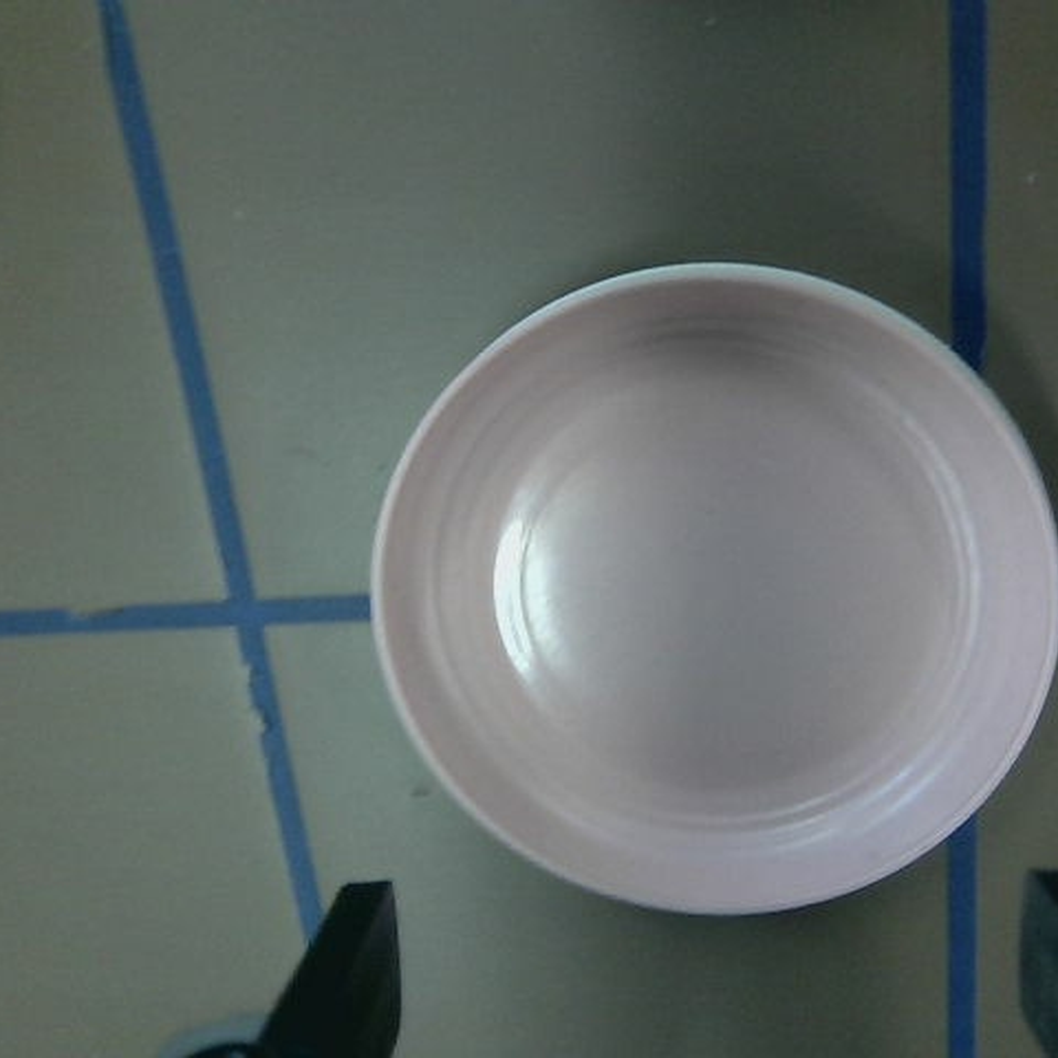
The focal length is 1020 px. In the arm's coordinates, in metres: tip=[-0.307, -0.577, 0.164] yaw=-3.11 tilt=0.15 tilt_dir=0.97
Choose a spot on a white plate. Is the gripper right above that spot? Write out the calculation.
White plate: at (717, 574)
Where the gripper would land: (710, 586)
Offset right in the image: about 0.002 m
Offset up in the image: about 0.005 m
Image right, in the arm's axes = (cos(yaw), sin(yaw)) = (cos(-3.11), sin(-3.11)) = (-1.000, -0.032)
Image up, in the arm's axes = (-sin(yaw), cos(yaw)) = (0.032, -1.000)
Move = offset right * image right + offset up * image up = 0.002 * (-1.000, -0.032) + 0.005 * (0.032, -1.000) = (-0.002, -0.005) m
Target = tip + move = (-0.307, -0.577) + (-0.002, -0.005) = (-0.309, -0.582) m
Distance to move = sqrt((-0.002)^2 + (-0.005)^2) = 0.005 m
Lined up (within 0.02 m)? 0.005 < 0.02, so yes
